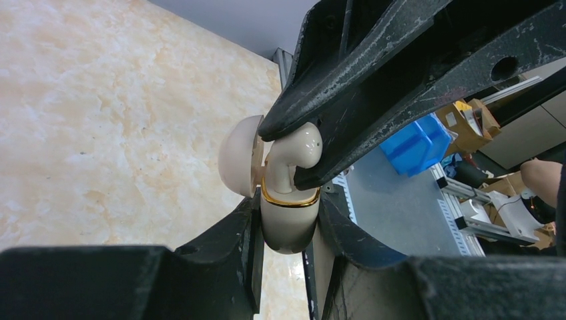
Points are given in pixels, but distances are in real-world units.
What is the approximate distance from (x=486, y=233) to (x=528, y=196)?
0.213 meters

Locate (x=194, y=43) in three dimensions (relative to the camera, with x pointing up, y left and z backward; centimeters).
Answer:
(23.1, 18.3, -56.5)

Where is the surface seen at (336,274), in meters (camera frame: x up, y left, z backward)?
(-0.025, -0.011, -0.063)

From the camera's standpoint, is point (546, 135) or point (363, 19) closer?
point (363, 19)

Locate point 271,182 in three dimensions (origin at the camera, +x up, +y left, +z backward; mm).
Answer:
(-8, 6, -102)

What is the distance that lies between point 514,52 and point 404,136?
625 millimetres

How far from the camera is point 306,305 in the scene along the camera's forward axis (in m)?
0.388

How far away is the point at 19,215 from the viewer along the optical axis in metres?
0.270

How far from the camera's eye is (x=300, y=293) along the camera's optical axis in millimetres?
393

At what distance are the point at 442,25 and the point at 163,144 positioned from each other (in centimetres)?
37.3

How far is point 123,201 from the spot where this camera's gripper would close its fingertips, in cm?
26.2

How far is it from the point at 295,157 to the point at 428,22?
0.193 feet

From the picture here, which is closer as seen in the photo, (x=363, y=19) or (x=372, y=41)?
(x=372, y=41)

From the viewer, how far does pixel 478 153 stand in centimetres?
386.5

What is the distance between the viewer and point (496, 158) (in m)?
3.937

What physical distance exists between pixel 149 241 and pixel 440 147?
729 mm

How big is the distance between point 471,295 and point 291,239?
0.078 meters

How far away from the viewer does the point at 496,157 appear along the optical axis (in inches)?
154.85

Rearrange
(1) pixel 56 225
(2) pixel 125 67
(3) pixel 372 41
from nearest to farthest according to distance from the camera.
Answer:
1. (3) pixel 372 41
2. (1) pixel 56 225
3. (2) pixel 125 67

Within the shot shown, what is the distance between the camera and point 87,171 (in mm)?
325

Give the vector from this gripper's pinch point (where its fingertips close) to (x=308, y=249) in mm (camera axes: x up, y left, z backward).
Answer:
(-118, -32, -292)

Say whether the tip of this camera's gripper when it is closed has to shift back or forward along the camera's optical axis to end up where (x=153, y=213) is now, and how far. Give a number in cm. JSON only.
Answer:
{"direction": "forward", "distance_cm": 19.3}

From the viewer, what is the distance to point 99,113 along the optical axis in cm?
37.2

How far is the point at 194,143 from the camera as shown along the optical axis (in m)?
0.432

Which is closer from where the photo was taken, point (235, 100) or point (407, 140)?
point (235, 100)

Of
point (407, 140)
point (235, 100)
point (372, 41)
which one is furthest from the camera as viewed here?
point (407, 140)

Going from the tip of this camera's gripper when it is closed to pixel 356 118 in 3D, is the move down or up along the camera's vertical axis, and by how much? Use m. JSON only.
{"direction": "up", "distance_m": 0.035}
